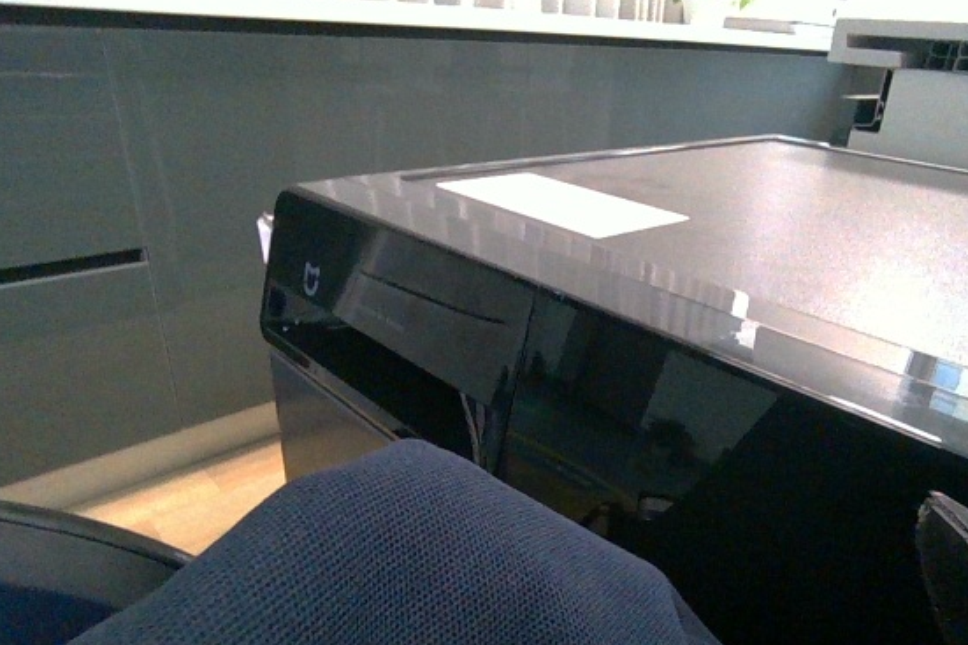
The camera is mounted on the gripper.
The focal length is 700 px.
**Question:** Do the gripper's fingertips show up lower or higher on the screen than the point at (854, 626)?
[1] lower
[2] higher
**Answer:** [2] higher

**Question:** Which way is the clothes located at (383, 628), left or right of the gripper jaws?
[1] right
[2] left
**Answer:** [2] left

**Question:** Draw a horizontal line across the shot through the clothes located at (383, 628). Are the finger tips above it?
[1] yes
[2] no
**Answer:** [1] yes

